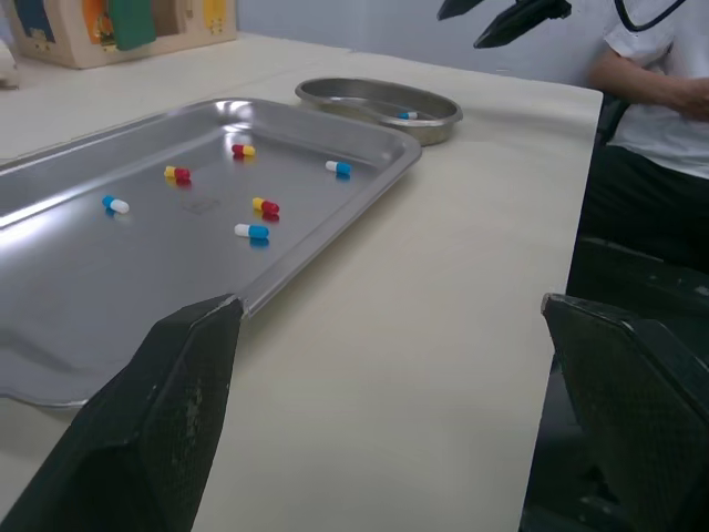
Measure the straight-line distance from pixel (393, 123) to the person at pixel (659, 68).
Answer:
100.2 centimetres
What's the range from the camera to the person at pixel (659, 68)?
Answer:
103.2 centimetres
Need the farther of pixel (393, 123) and pixel (151, 366) from the camera.
Answer:
pixel (393, 123)
How much more distant from the viewpoint is pixel (89, 155) than pixel (603, 385)?
Answer:
22.8 centimetres
